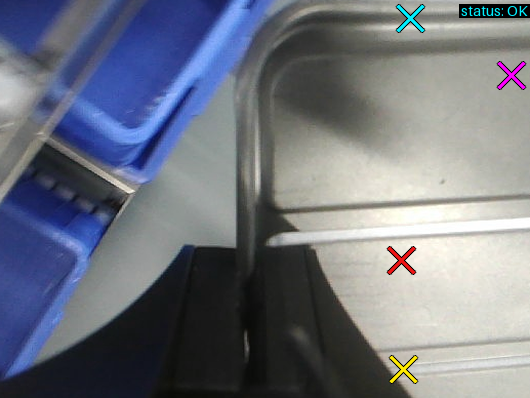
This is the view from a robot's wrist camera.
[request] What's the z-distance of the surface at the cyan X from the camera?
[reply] ~13.1 cm
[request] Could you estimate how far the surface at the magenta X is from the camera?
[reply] ~15.0 cm
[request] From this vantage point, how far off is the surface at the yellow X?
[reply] ~18.0 cm
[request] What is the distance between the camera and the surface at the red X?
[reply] ~16.2 cm
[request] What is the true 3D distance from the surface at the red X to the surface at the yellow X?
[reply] ~4.3 cm
